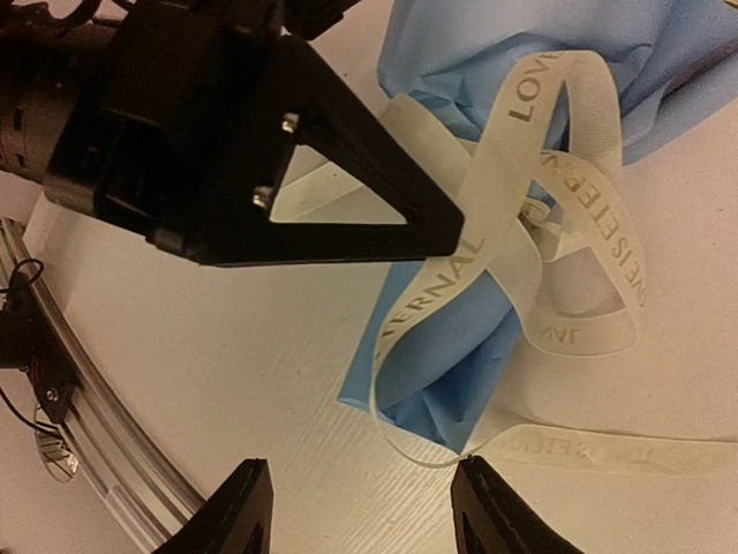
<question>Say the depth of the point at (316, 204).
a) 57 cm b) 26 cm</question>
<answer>b</answer>
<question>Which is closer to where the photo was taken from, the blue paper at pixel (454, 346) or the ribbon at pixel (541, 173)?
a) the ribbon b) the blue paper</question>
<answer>a</answer>
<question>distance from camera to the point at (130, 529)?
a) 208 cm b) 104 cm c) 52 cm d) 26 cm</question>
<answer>d</answer>
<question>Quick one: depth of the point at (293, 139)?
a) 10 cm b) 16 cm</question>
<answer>a</answer>
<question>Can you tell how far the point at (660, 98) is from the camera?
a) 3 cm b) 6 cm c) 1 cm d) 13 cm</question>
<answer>d</answer>
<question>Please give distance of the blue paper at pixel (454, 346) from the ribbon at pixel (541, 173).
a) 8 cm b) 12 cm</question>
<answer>a</answer>
